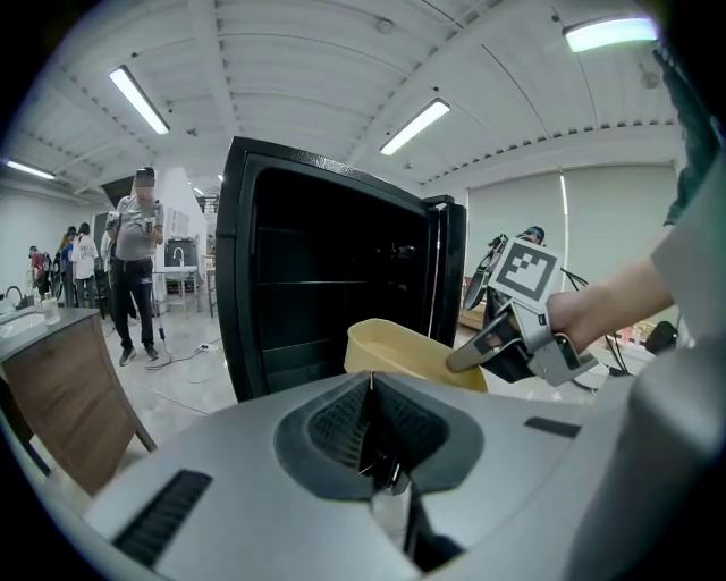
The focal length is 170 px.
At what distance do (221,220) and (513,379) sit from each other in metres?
0.394

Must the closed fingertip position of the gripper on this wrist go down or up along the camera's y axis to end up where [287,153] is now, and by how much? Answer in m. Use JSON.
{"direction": "up", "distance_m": 0.213}

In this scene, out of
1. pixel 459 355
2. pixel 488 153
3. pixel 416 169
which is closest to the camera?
pixel 459 355

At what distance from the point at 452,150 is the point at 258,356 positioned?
3465 millimetres

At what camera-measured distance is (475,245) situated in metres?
2.832

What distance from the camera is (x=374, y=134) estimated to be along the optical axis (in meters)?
2.026

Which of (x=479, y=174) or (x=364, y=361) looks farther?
(x=479, y=174)

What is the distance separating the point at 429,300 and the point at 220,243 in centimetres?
36.0

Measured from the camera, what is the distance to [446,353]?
0.753 ft

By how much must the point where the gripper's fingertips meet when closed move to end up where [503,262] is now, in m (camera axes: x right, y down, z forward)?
(0.144, -0.083, 0.050)

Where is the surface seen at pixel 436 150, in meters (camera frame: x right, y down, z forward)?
(1.154, -2.320, 2.266)

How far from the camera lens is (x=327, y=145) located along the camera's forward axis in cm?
234.7

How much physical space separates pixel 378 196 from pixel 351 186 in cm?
5.0

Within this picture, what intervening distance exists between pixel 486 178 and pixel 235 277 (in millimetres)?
3783

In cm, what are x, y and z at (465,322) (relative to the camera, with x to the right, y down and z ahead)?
(155.0, 52.0, 244.4)

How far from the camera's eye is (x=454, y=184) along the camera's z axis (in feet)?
9.675

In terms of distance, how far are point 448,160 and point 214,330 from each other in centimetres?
457.0

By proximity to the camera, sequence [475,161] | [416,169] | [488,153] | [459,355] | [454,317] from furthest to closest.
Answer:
[416,169] → [475,161] → [488,153] → [454,317] → [459,355]

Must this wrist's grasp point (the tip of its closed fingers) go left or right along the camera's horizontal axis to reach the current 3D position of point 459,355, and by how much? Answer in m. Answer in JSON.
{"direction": "right", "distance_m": 0.117}

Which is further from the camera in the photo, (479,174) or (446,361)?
(479,174)

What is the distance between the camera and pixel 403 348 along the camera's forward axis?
26.0cm

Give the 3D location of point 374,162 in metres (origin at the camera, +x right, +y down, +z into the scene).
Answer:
(0.159, -2.458, 2.868)

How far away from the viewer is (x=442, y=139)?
194.6 cm

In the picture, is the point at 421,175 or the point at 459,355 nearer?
the point at 459,355

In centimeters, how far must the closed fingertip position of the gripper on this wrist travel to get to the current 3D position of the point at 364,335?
14.6

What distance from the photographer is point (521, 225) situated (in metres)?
2.052

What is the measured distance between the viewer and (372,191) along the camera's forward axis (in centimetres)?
23.8
